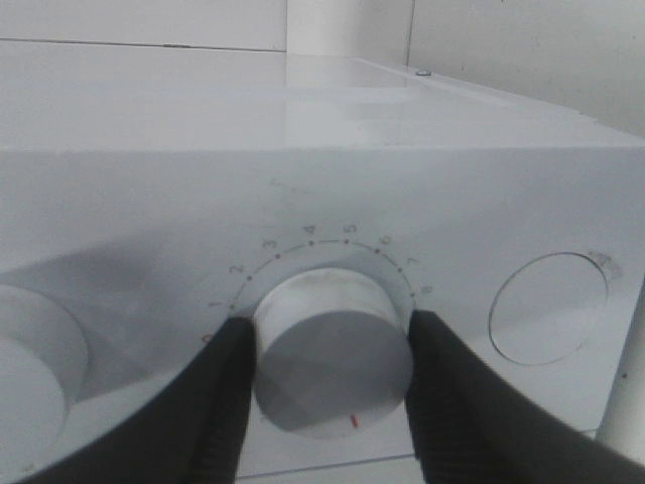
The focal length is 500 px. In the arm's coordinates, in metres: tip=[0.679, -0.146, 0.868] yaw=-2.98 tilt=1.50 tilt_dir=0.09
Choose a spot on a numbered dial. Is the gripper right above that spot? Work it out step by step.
Numbered dial: pixel (328, 378)
Spot straight below the gripper: (324, 355)
Gap right in the image ≈ 0.012 m
Gap up in the image ≈ 0.002 m
Image right, in the arm's axes = (cos(yaw), sin(yaw)) = (cos(-2.98), sin(-2.98)) = (-0.987, -0.161)
Image up, in the arm's axes = (-sin(yaw), cos(yaw)) = (0.161, -0.987)
Move = gap right * image right + gap up * image up = 0.012 * (-0.987, -0.161) + 0.002 * (0.161, -0.987) = (-0.012, -0.004) m
Target = tip + move = (0.679, -0.146) + (-0.012, -0.004) = (0.667, -0.150) m
Length of the move = sqrt((-0.012)^2 + (-0.004)^2) = 0.013 m
Lined up (within 0.02 m)? 0.013 < 0.02, so yes
